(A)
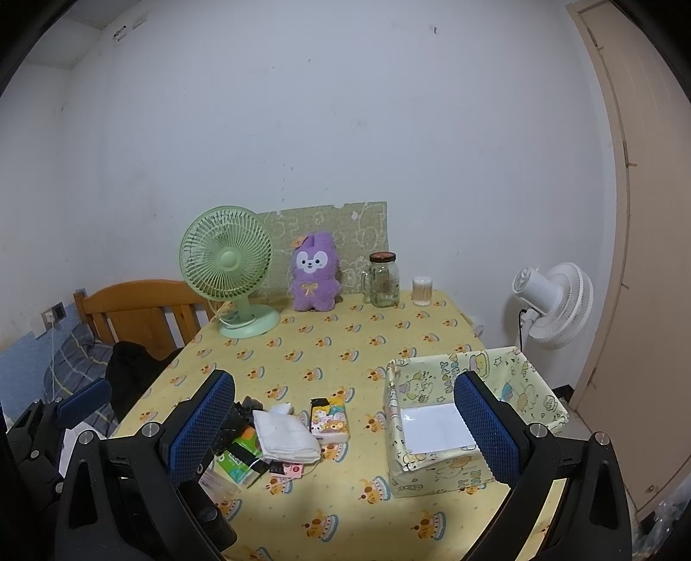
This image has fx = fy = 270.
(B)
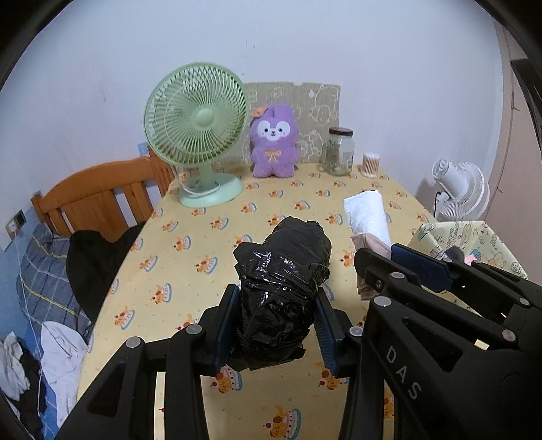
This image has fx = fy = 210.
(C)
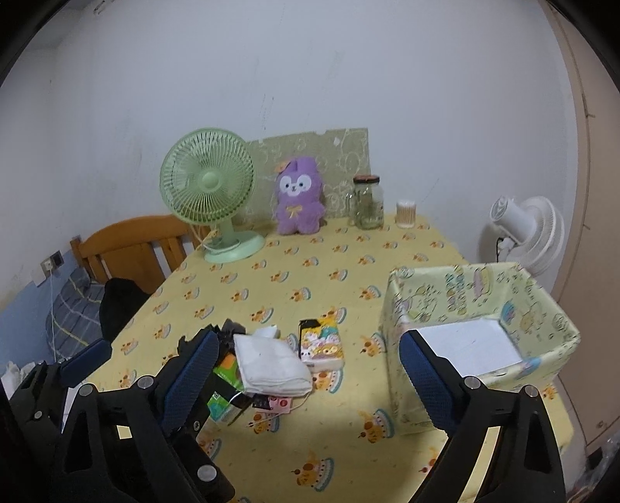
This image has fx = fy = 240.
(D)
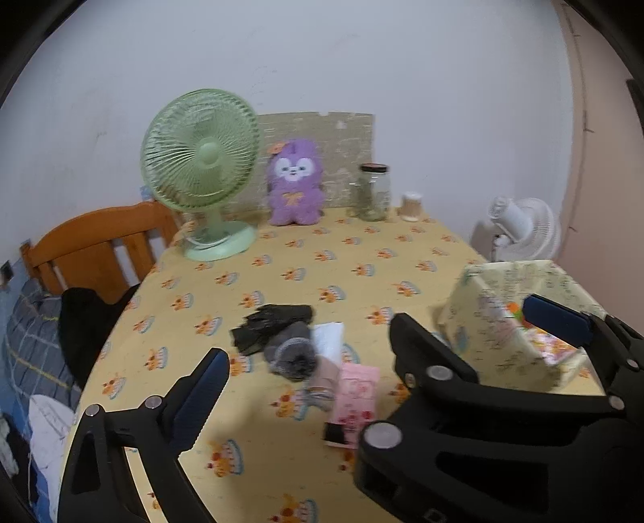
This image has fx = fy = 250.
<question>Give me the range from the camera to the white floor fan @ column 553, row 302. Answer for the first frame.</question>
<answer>~61.6 cm</answer>
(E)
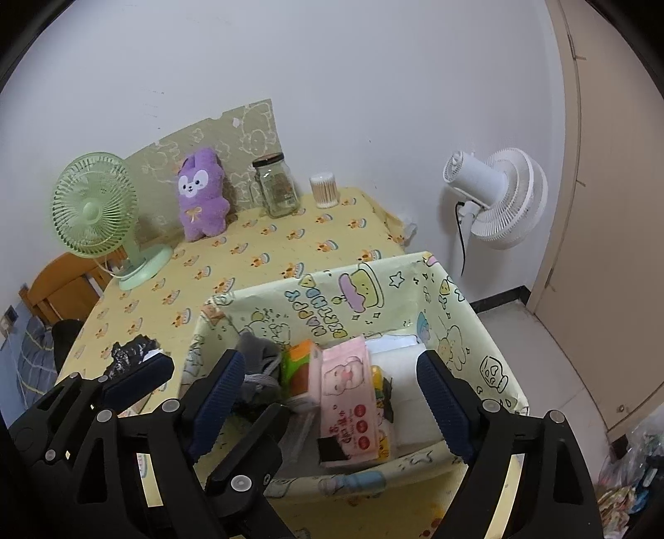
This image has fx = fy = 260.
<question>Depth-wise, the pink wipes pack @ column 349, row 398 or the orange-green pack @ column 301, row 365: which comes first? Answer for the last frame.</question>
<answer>The pink wipes pack</answer>
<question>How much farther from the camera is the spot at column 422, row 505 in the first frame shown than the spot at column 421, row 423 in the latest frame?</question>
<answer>7.0 cm</answer>
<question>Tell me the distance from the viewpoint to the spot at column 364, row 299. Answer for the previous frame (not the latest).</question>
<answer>~35.3 cm</answer>
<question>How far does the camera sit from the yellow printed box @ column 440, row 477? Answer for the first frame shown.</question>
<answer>~20.6 cm</answer>
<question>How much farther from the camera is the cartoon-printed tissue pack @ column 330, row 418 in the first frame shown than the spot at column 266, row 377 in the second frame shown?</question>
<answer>15.5 cm</answer>
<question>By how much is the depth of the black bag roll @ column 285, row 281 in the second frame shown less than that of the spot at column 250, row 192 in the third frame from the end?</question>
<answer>42.1 cm</answer>
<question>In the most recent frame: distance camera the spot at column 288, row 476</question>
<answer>~14.7 cm</answer>
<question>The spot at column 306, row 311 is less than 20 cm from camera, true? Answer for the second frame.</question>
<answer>Yes</answer>
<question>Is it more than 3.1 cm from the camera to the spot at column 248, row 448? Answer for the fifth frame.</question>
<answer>Yes</answer>
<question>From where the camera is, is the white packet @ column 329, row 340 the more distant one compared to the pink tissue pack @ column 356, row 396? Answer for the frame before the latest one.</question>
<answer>Yes</answer>
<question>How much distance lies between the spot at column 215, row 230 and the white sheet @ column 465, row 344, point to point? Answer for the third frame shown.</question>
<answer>~79.1 cm</answer>
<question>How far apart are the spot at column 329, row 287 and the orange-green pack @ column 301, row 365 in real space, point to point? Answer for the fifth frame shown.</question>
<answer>~6.5 cm</answer>
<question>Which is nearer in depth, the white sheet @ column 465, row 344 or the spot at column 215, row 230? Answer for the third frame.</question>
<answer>The white sheet @ column 465, row 344</answer>
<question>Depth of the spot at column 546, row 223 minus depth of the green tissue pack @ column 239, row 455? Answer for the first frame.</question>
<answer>~44.5 cm</answer>
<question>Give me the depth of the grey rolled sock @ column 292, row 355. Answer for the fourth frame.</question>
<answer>~21.9 cm</answer>
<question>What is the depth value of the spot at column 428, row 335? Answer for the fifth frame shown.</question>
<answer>~20.5 cm</answer>
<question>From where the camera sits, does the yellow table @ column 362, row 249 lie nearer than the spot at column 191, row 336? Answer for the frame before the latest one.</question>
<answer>No</answer>
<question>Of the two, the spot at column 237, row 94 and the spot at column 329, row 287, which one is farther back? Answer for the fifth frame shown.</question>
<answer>The spot at column 237, row 94</answer>
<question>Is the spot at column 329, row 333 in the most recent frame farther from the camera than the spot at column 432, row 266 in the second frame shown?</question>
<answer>Yes</answer>
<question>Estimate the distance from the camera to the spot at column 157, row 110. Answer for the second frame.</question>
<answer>~27.4 cm</answer>
